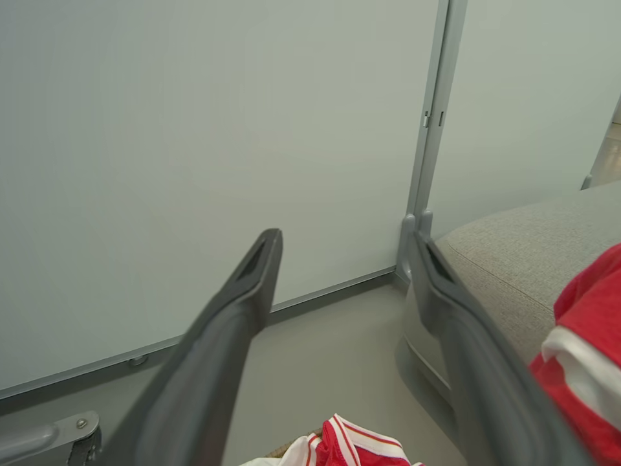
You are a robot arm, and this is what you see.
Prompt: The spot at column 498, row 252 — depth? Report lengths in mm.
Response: 460mm or so.

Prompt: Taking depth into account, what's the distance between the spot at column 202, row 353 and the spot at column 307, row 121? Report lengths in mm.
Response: It's about 557mm.

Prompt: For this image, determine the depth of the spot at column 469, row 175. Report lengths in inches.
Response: It's about 33.7in away.

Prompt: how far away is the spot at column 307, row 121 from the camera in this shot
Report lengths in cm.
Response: Its depth is about 57.6cm.

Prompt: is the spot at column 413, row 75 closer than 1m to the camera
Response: Yes

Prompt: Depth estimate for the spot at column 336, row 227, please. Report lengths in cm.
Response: Its depth is about 72.1cm.

